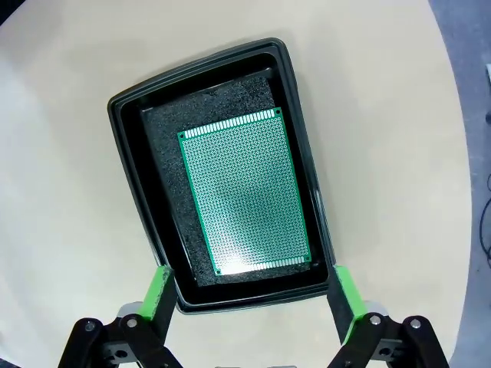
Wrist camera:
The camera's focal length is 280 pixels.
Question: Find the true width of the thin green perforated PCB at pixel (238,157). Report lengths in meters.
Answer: 0.08

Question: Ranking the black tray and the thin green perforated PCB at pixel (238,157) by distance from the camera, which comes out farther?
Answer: thin green perforated PCB

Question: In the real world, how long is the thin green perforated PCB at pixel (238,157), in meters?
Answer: 0.12

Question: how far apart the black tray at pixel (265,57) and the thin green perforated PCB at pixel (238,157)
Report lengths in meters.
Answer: 0.07

